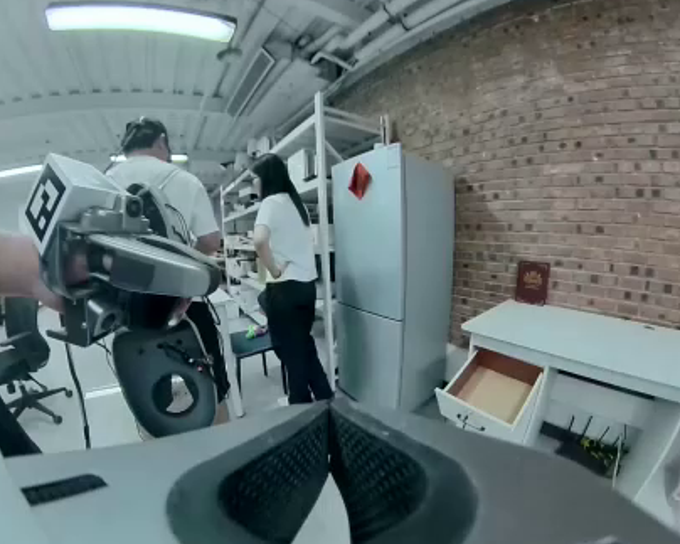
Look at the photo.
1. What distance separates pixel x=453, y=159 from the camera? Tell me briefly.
It's roughly 1.47 m from the lens.
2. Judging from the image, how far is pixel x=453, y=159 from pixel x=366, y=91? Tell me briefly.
Estimated: 1.10 m.
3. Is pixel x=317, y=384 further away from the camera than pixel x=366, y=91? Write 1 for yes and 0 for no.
0
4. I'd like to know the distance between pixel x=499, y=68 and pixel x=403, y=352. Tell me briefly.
1.72 m or so.
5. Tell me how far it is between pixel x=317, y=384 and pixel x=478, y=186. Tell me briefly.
Around 1.54 m.
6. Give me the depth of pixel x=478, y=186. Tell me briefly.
About 1.37 m from the camera.
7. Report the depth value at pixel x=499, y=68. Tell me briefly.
It's roughly 1.11 m from the lens.
